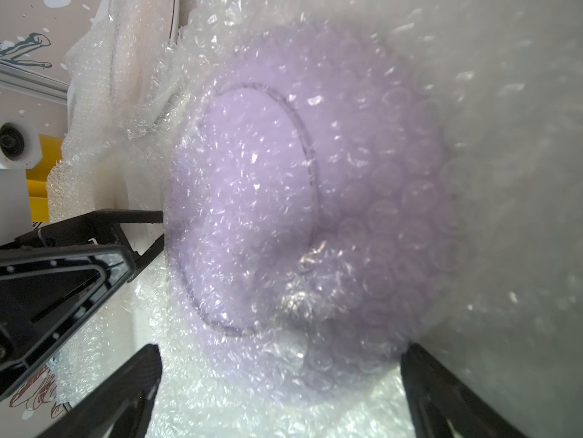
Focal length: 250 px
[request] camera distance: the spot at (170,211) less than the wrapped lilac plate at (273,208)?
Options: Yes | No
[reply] No
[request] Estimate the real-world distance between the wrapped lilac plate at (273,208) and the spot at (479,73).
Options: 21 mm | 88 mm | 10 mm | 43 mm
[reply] 88 mm
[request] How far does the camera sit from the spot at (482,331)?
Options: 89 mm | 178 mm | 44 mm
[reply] 89 mm
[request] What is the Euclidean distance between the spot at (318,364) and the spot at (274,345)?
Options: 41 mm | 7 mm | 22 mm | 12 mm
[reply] 22 mm
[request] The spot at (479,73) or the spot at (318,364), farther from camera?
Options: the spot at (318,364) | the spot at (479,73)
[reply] the spot at (318,364)
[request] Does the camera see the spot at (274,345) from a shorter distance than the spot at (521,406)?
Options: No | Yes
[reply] No
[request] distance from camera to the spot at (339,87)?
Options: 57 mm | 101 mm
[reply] 101 mm
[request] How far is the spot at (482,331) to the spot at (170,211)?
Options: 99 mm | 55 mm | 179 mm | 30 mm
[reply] 179 mm
